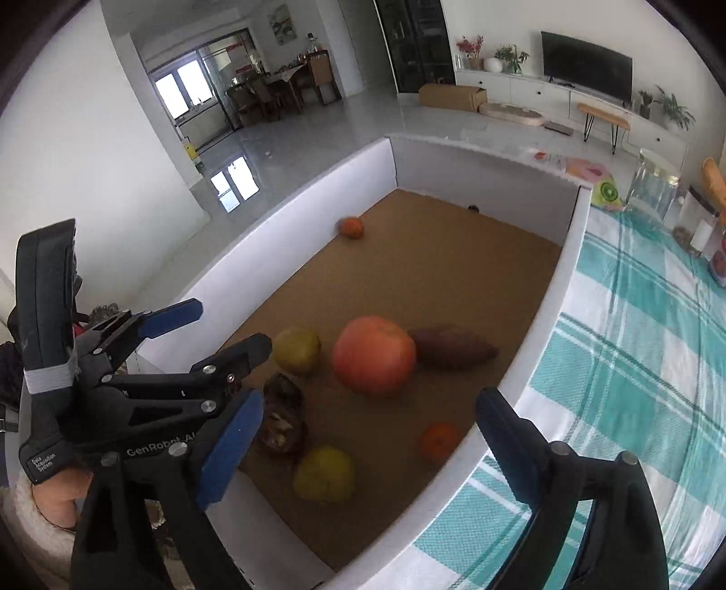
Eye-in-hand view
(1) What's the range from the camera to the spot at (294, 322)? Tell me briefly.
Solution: From where the picture was taken, the spot at (294, 322) is about 320 millimetres away.
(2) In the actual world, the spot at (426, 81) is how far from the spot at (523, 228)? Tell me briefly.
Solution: Measured point to point, the spot at (426, 81) and the spot at (523, 228) are 3122 millimetres apart.
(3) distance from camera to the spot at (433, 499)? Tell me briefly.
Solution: The depth of the spot at (433, 499) is 116 millimetres.
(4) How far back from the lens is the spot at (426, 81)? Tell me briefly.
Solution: The range from the camera to the spot at (426, 81) is 2243 millimetres.
